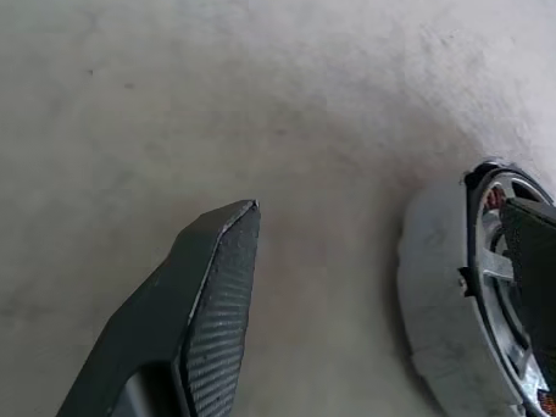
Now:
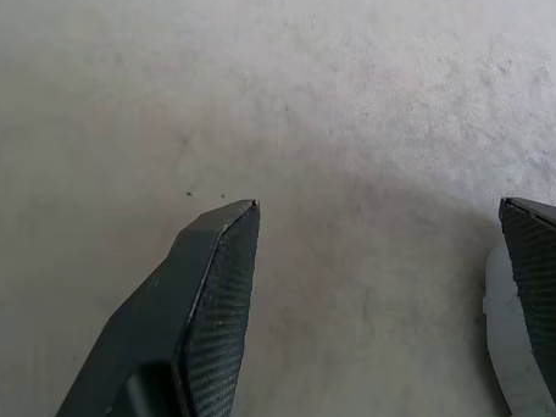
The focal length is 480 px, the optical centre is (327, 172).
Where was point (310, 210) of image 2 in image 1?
[228, 119]
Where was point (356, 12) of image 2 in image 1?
out of view
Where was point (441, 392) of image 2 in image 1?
[345, 325]
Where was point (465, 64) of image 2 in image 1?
[408, 27]
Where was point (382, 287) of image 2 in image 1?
[295, 211]
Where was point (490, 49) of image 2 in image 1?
[434, 21]
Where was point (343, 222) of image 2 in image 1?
[262, 140]
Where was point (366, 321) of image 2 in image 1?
[274, 241]
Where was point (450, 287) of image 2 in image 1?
[366, 227]
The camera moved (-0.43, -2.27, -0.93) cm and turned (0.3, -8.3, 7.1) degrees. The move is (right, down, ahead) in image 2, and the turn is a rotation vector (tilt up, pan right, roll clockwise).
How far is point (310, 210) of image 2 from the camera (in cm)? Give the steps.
In image 1: (228, 119)
Lens distortion: small
Without the rotation = (228, 119) rotated by (-0.3, 8.3, -7.1) degrees = (293, 131)
Parallax in y = 131 - 210 = -79 px
Pixels from centre = 131 - 172 = -41 px
Depth = (focal length * move down - pixels from centre * move ahead) / parallax = (480 * (-2.27) - (-41) * (-0.93)) / (-79) = (-1089.6 - 38.13) / (-79) = -1127.73 / (-79) = 14.3 cm
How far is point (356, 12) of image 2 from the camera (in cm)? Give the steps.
In image 1: out of view, so can't triangulate
Depth: about 20.6 cm
